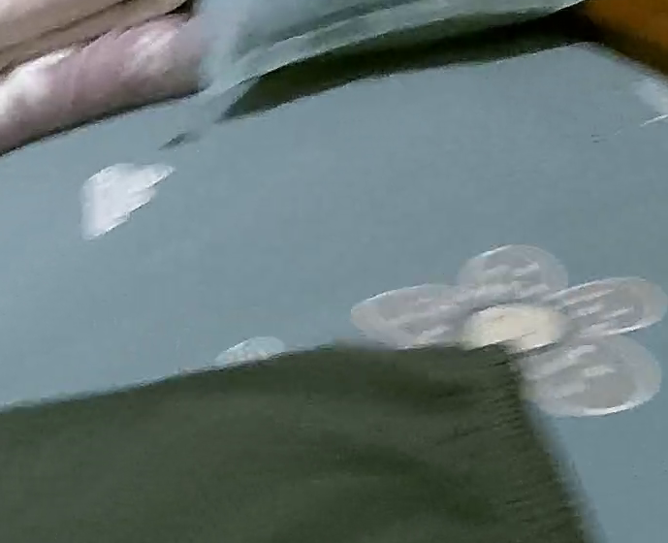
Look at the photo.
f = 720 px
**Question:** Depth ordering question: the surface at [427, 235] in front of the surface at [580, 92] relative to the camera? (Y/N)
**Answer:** Y

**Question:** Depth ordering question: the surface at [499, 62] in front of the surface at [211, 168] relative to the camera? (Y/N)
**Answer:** N

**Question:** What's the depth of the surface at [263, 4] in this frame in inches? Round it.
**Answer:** about 27 in

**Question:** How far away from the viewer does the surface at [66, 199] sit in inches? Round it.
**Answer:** about 24 in

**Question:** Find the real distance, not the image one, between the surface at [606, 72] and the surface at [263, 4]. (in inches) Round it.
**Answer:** about 13 in

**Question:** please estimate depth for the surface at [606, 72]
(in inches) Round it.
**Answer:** about 26 in

